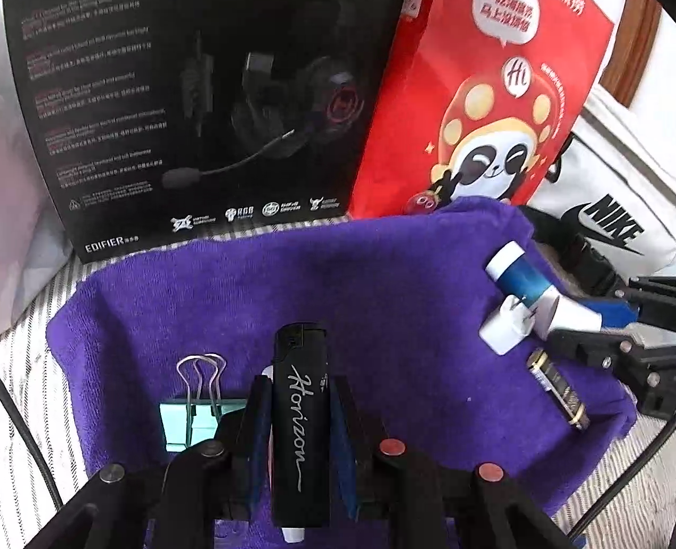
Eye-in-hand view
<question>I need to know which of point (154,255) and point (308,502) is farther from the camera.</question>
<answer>Point (154,255)</answer>
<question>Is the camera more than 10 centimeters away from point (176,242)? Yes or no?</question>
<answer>Yes</answer>
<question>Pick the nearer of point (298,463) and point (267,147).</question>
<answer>Point (298,463)</answer>
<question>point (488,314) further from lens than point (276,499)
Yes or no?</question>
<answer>Yes</answer>
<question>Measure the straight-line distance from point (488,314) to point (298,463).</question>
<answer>19 centimeters</answer>
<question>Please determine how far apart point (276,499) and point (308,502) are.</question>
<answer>1 centimeter</answer>
